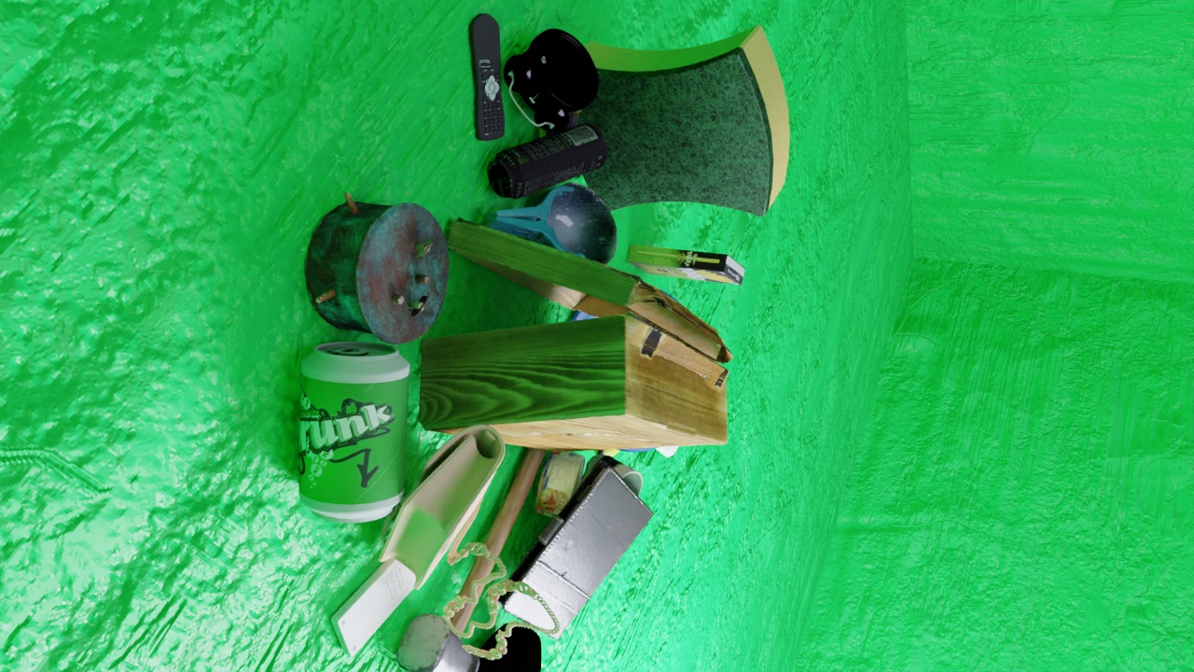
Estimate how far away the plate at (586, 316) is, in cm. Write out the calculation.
Edges: (573, 311), (664, 457)
True size ≈ 23.0 cm
Size in the image = √((664 − 573)² + (457 − 311)²) = 172 px
Focal length ≈ 860 px
Distance = focal length × true size ÷ size in the image = 860 × 23.0 ÷ 172 = 115.0 cm
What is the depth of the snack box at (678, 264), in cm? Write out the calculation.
Edges: (626, 259), (744, 271)
True size ≈ 17.0 cm
Size in the image = √((744 − 626)² + (271 − 259)²) = 119 px
Distance = focal length × true size ÷ size in the image = 860 × 17.0 ÷ 119 = 122.9 cm
